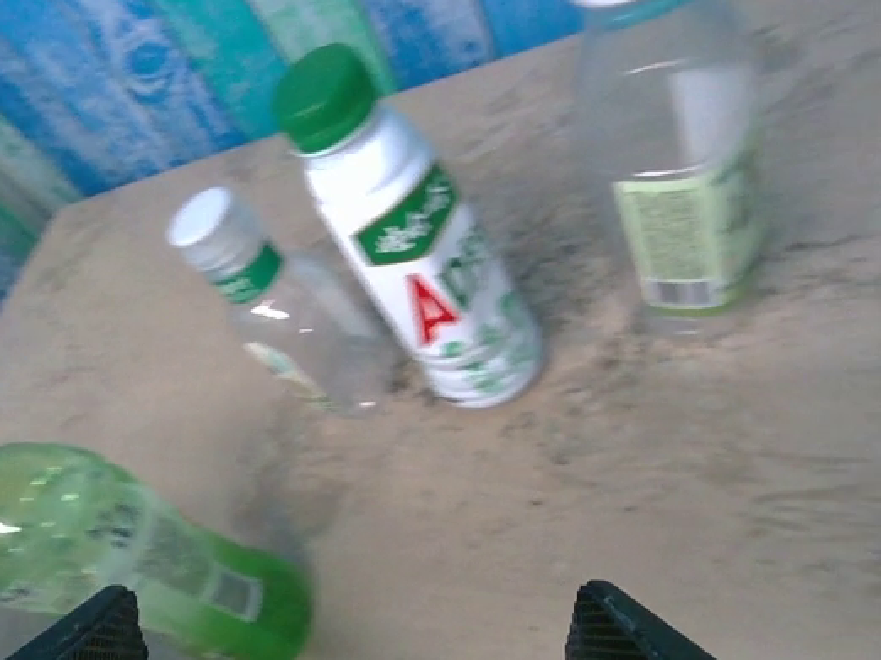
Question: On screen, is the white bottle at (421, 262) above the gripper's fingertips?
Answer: Yes.

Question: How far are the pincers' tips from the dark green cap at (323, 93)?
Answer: The gap from the gripper tips to the dark green cap at (323, 93) is around 20.3 cm.

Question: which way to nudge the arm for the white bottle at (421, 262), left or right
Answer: For alignment with the white bottle at (421, 262), the direction of travel is right.

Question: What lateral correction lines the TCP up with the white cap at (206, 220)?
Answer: The side offset from the fingertips to the white cap at (206, 220) works out to 7.1 cm left.

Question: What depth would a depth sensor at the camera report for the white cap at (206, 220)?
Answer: The range from the camera to the white cap at (206, 220) is 31.8 cm.

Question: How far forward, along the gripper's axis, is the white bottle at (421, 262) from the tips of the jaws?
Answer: The along-axis distance from the fingertips to the white bottle at (421, 262) works out to 21.0 cm.

